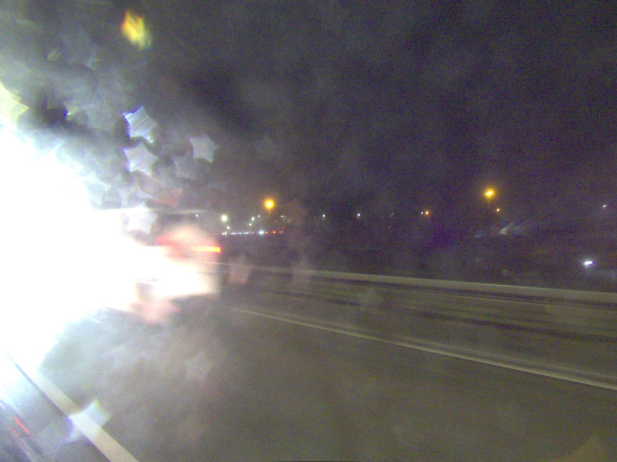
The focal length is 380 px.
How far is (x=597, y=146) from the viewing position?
10.4 m

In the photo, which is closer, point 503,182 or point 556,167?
point 556,167

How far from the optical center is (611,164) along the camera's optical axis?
1037 cm

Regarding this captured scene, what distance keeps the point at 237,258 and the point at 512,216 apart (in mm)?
7572

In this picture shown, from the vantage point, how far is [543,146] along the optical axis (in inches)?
468

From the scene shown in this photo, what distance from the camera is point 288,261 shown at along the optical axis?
14.1 m

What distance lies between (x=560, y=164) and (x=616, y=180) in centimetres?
157

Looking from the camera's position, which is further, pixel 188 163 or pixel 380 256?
pixel 380 256

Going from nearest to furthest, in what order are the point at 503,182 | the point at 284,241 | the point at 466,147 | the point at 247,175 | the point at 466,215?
the point at 247,175, the point at 466,147, the point at 466,215, the point at 503,182, the point at 284,241

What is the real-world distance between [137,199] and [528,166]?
1166 centimetres

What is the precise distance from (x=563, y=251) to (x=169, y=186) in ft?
37.8

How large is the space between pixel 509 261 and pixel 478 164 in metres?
2.79

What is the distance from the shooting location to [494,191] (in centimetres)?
1080

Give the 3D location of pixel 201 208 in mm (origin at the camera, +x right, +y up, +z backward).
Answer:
(-1710, 352, -6152)

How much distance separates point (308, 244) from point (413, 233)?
4616 millimetres

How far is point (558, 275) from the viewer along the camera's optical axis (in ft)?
26.6

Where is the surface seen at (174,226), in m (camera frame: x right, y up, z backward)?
(-1.98, 0.06, -5.71)

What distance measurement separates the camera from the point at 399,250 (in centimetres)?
1066

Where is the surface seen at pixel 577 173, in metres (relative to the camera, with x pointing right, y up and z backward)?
(8.09, 1.69, -11.41)

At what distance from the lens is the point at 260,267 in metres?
8.86

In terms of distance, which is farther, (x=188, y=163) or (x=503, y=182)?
(x=503, y=182)

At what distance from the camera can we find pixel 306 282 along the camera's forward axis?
7.22 metres

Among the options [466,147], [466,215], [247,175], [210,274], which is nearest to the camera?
[247,175]
